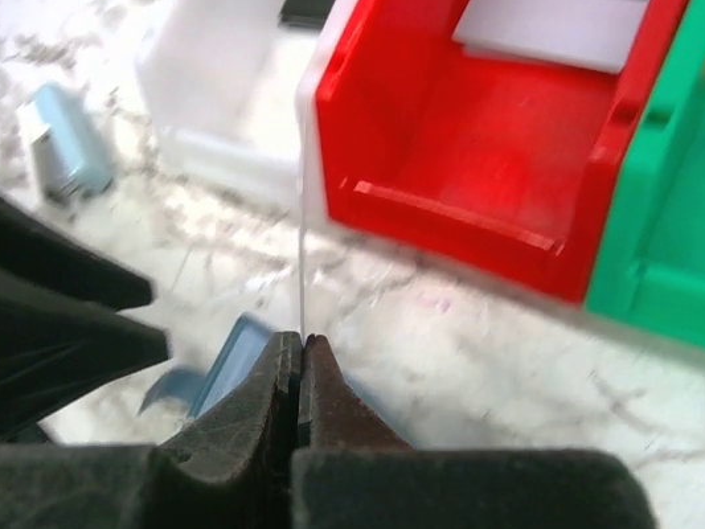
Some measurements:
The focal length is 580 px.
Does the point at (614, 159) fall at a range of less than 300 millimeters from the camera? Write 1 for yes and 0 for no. 1
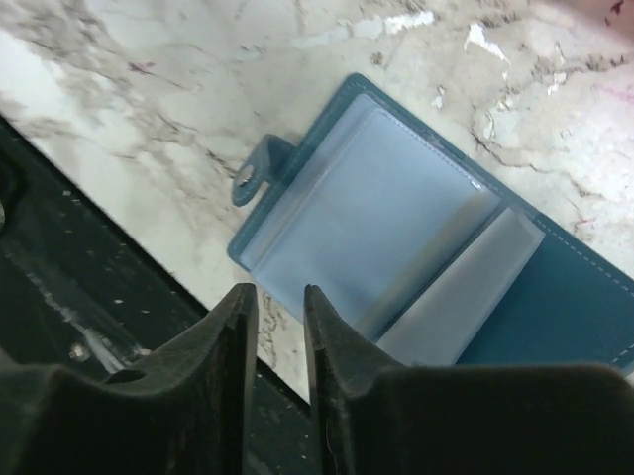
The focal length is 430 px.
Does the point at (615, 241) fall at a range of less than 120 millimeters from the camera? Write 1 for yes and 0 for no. 0
